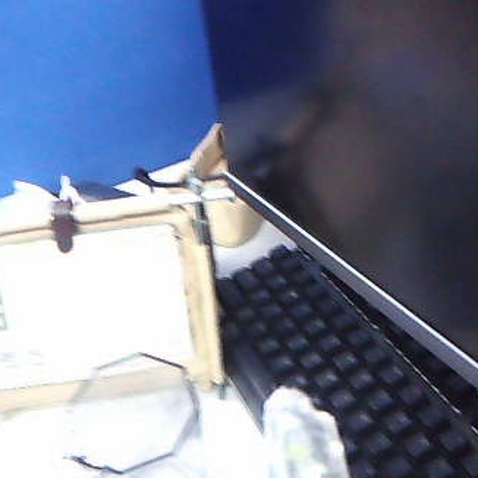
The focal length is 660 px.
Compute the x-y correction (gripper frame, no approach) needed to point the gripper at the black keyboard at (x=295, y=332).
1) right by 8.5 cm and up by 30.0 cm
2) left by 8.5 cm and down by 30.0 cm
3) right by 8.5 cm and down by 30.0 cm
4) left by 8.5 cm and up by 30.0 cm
3
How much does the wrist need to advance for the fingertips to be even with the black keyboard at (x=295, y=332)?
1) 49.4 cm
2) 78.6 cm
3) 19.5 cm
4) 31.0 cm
4
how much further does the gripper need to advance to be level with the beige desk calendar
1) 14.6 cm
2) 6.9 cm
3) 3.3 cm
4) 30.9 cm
4
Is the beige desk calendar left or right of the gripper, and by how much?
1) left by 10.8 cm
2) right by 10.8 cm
1
